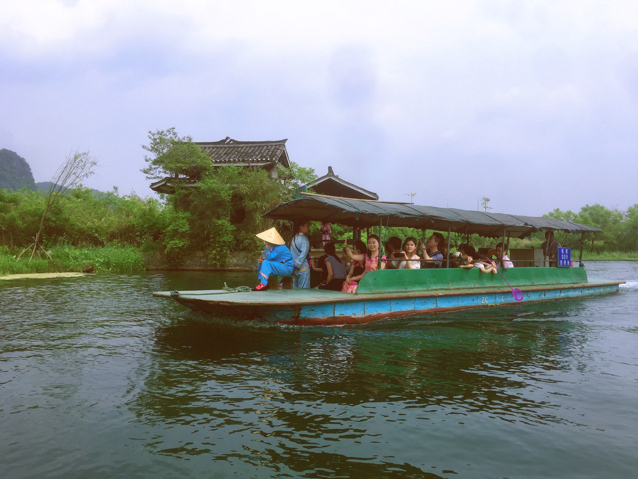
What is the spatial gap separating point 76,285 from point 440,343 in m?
11.4

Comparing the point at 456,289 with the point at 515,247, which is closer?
the point at 456,289

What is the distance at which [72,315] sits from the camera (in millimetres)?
8672

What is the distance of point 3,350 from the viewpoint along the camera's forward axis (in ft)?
20.1

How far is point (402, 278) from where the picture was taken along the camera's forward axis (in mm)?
8188

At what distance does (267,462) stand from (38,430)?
1.91 meters

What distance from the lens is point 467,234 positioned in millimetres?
11289

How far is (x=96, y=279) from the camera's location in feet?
51.0

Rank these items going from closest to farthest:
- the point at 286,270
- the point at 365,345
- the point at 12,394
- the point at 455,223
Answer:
the point at 12,394 → the point at 365,345 → the point at 286,270 → the point at 455,223

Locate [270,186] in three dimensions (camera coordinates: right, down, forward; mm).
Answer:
(-2210, -2406, 20891)

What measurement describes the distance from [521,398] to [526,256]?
898 cm

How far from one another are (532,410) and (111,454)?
3532mm

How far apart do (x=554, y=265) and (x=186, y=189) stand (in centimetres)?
1615

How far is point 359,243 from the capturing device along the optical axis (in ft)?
28.5

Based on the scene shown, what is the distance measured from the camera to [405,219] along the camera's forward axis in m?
9.23

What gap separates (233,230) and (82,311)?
1228cm

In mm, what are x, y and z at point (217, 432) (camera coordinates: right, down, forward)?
(-802, 1527, 3637)

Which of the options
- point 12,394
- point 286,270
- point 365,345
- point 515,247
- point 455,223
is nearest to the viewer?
point 12,394

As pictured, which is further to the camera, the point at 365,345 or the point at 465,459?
the point at 365,345

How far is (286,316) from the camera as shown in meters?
6.91

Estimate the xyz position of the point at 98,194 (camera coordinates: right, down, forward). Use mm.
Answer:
(-15670, -3172, 32656)

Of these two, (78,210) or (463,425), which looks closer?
(463,425)

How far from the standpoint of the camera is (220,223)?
807 inches
